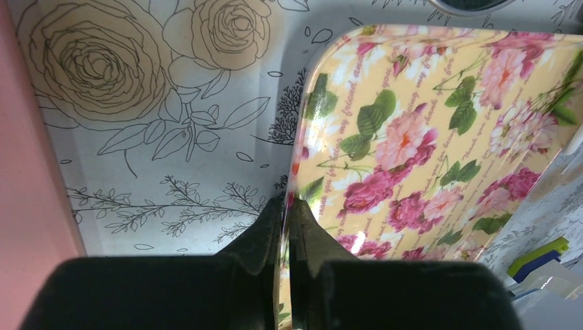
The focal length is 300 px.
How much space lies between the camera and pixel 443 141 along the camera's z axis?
17.2 cm

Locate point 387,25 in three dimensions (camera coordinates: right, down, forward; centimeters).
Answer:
(3.6, -5.4, 11.1)

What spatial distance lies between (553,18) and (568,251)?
52.3 cm

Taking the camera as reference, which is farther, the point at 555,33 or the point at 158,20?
the point at 555,33

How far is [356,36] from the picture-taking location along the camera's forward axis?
0.363 ft

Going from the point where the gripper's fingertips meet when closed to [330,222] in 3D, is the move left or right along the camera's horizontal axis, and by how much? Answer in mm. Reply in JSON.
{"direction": "right", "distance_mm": 24}

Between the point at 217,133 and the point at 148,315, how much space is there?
0.092m

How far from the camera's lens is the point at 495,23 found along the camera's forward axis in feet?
0.455

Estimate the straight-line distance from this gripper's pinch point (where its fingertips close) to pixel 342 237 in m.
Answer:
0.055

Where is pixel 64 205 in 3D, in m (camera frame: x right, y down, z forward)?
(-0.083, 0.014, 0.107)

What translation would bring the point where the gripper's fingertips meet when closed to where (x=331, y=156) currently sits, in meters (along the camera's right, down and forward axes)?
(0.021, -0.024, -0.006)

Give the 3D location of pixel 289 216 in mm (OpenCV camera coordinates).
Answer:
(-1, 19, 117)

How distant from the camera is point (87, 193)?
0.356 feet

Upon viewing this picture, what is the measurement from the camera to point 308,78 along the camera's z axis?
11.5 centimetres

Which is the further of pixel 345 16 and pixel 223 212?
pixel 223 212

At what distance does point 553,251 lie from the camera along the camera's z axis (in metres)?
0.408

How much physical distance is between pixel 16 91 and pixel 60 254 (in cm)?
6.6

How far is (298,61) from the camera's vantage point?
0.365 feet

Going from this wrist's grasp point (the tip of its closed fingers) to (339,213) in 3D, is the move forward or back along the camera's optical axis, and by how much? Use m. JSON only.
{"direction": "forward", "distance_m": 0.021}

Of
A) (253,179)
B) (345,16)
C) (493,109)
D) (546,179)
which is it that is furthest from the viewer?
(546,179)

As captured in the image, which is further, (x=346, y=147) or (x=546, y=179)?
(x=546, y=179)

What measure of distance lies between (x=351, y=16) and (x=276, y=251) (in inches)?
3.48

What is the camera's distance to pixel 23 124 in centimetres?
8.5

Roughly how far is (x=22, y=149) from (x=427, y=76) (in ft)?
0.520

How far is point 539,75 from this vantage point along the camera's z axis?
17.3cm

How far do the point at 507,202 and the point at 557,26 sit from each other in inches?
5.73

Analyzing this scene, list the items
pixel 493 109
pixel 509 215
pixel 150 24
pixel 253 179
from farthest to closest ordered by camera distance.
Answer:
pixel 509 215 → pixel 493 109 → pixel 253 179 → pixel 150 24
